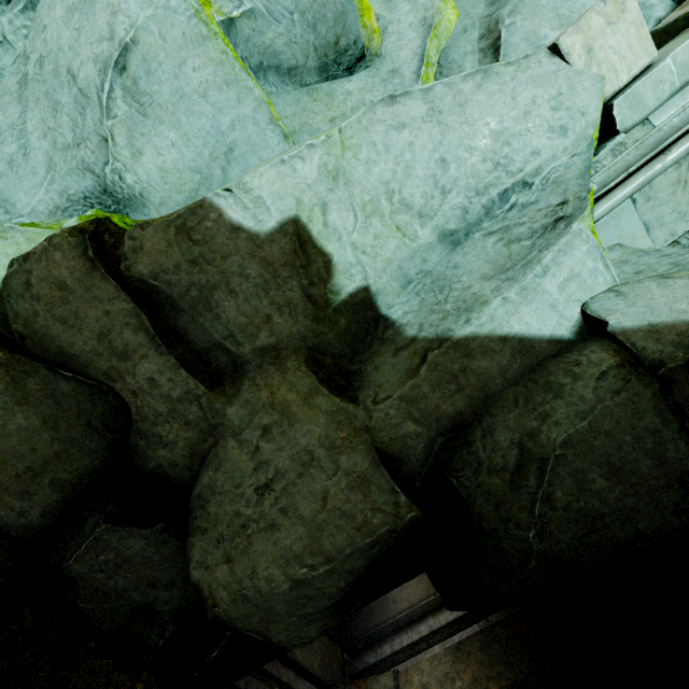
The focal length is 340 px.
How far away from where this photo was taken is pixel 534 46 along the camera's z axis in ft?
9.06

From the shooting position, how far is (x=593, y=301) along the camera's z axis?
6.26ft

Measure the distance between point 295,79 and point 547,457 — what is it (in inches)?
149

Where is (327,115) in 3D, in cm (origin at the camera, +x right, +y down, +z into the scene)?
(-16, -219, 329)

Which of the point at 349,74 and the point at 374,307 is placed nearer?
the point at 374,307

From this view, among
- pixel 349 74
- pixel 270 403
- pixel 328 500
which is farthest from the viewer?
pixel 349 74

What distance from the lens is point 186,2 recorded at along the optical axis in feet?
8.07

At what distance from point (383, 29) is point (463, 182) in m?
2.41

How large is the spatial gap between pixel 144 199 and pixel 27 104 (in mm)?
1330

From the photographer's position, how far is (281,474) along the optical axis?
2.11 meters

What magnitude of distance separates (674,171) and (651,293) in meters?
0.90

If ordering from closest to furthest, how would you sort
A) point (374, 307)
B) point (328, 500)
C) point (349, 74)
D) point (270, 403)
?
point (328, 500) → point (270, 403) → point (374, 307) → point (349, 74)

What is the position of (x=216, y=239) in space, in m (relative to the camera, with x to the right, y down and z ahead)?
(-0.77, -0.63, 2.08)

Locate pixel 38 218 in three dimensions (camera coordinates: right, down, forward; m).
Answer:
(-2.76, -1.14, 3.11)

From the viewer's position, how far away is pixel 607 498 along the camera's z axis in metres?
1.61

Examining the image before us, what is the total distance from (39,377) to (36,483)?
65cm

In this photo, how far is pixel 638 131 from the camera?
2.13 metres

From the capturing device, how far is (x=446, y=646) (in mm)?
4906

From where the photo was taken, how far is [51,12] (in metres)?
2.81

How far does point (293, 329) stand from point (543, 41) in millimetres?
3054

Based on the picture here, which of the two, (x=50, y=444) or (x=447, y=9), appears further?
(x=447, y=9)

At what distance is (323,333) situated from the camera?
2.26 metres
